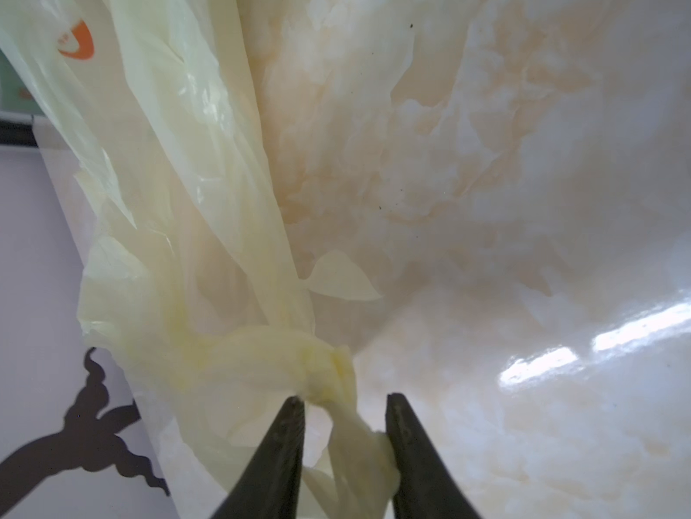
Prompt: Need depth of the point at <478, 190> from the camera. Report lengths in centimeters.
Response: 13.4 cm

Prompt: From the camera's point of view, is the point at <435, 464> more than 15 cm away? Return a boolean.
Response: False

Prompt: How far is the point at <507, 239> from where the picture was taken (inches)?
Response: 5.2 in

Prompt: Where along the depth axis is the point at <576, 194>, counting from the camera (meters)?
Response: 0.116 m

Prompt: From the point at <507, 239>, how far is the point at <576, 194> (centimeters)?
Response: 2.9 cm

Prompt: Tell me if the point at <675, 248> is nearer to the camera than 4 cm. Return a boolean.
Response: False

